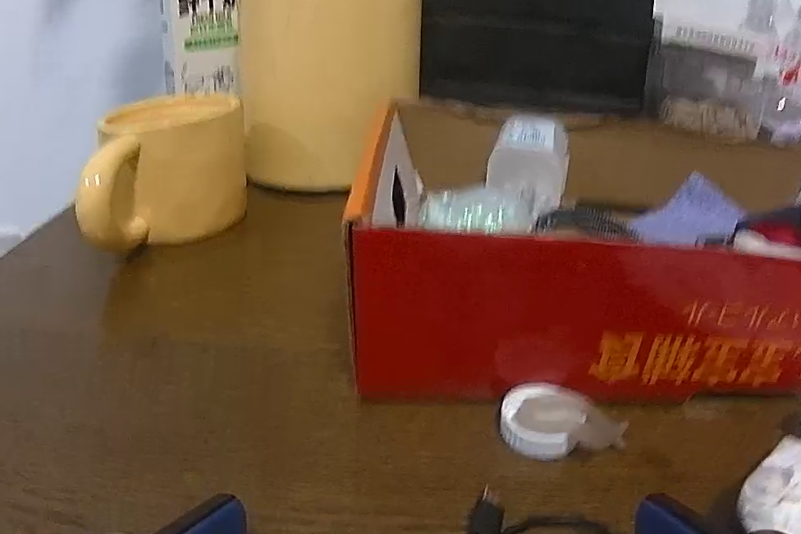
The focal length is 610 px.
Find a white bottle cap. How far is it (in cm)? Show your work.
Pixel: (540, 420)
Edge pixels: (499, 410), (622, 441)
Size in pixels = √((622 - 499)² + (441 - 410)²) = 127 px
True size ≈ 4.5 cm
Distance from the camera = focal length · true size / size in pixels = 610 · 4.5 / 127 = 21.6 cm
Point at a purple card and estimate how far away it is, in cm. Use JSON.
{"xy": [684, 211], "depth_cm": 40.3}
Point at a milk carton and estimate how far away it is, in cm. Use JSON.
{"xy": [203, 13], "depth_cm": 43.5}
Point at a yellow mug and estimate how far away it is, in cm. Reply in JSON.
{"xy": [168, 179], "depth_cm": 32.4}
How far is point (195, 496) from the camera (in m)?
0.18
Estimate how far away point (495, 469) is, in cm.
20.2
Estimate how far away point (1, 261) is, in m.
0.33
